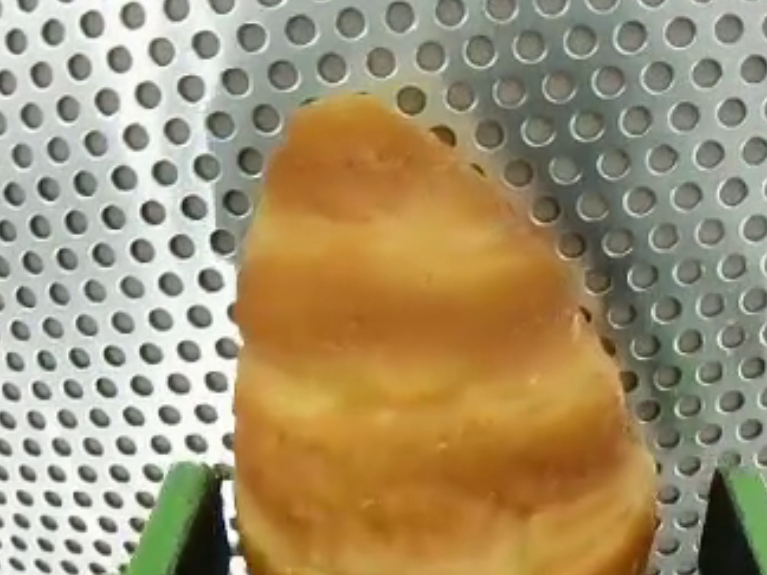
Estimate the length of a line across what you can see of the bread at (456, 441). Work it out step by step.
Actual span ≈ 6.2 cm
Endpoints: (235, 441), (642, 441)
Apparent span = 642 − 235 = 407 px
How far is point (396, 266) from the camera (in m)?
0.114
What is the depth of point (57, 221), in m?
0.149
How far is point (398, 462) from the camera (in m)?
0.114
